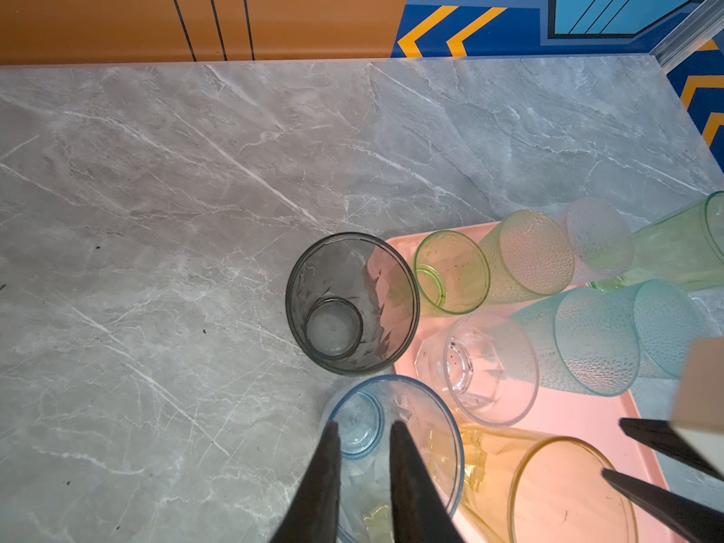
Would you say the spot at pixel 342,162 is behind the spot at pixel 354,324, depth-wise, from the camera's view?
yes
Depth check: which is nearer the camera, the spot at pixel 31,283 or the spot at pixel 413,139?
spot at pixel 31,283
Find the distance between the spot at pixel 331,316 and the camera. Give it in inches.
12.5
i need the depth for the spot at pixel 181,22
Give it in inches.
13.9
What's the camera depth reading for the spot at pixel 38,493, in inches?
9.5
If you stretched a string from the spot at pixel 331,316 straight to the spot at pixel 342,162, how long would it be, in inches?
7.1
